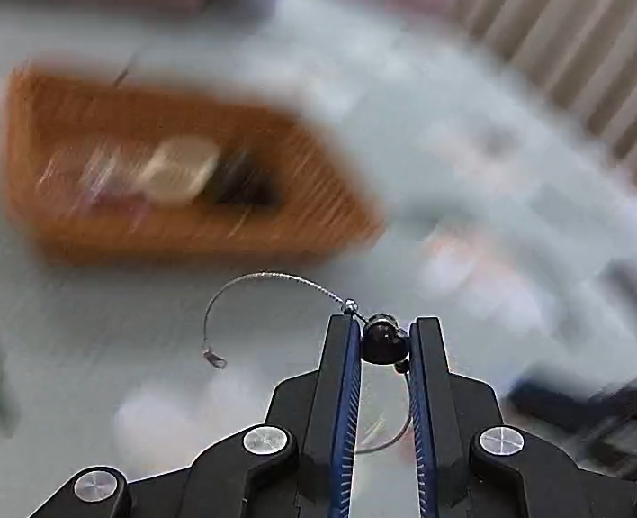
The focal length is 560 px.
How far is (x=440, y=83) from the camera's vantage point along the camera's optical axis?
3.639ft

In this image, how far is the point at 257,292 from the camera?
16.05 inches

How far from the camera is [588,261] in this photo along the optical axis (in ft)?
2.410

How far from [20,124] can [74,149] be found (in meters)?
0.082

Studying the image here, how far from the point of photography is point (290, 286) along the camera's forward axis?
428mm

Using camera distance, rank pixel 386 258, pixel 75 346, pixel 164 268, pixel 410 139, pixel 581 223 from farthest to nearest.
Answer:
1. pixel 581 223
2. pixel 410 139
3. pixel 386 258
4. pixel 164 268
5. pixel 75 346

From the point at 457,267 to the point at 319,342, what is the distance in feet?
0.729

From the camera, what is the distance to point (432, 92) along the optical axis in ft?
3.346

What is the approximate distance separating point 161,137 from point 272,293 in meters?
0.170

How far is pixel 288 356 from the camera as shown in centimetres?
37.4

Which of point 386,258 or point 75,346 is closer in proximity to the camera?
point 75,346

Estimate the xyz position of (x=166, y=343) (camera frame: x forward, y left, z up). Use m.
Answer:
(0.337, 0.095, -0.054)

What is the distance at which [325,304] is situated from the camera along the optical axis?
16.96 inches

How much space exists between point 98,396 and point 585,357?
467 mm

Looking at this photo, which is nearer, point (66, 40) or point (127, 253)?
point (127, 253)

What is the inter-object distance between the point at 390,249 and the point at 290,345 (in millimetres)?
185

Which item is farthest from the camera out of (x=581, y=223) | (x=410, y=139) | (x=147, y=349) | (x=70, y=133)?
(x=581, y=223)

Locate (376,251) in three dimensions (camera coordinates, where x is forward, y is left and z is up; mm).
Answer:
(516, -54, 6)

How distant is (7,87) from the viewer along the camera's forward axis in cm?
34.1

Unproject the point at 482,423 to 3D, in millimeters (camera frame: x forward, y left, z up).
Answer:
(88, -27, -28)

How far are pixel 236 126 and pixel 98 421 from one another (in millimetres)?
306

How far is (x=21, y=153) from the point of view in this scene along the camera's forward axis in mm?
306

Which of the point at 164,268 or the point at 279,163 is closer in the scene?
the point at 164,268
